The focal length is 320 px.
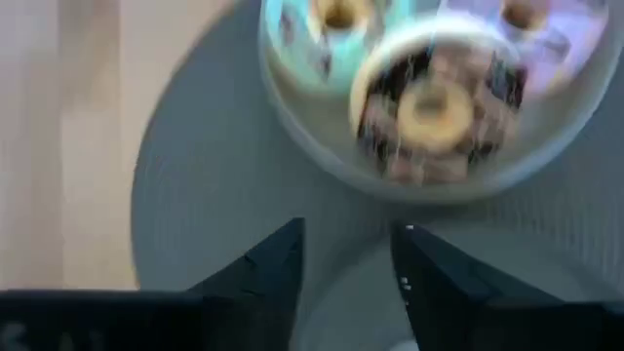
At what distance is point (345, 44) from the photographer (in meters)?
0.166

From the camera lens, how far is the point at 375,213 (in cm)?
19.6

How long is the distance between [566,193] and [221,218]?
0.211m

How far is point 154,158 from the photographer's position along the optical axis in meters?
0.211

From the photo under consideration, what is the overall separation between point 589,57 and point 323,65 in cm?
14.1

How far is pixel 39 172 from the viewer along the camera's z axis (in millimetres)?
220

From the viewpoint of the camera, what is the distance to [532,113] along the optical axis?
6.97 inches

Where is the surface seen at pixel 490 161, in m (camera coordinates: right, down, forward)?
(0.098, -0.010, 0.175)

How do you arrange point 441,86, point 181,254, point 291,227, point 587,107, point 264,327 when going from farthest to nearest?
point 181,254
point 587,107
point 441,86
point 291,227
point 264,327

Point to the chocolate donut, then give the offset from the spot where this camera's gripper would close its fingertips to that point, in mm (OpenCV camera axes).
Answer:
[436,110], offset (50, -53, 45)

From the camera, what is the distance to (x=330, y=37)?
0.168 meters

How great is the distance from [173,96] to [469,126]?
0.598 ft

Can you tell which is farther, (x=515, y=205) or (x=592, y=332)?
(x=515, y=205)

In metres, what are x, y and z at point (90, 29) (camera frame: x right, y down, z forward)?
(-0.159, -0.106, 0.220)

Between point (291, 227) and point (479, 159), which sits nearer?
point (291, 227)

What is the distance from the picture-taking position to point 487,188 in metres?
0.171

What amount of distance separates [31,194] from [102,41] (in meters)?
0.119

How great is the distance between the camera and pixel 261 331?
2.26 inches
